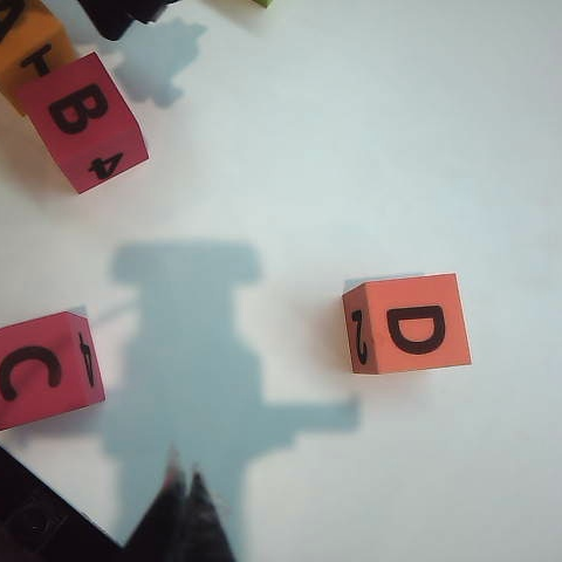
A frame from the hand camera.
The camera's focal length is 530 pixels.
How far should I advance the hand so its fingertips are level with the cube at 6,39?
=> About 263 mm.
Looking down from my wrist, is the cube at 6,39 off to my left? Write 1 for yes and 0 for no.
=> 1
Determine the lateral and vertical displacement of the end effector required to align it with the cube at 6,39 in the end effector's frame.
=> Left 126 mm, up 39 mm.
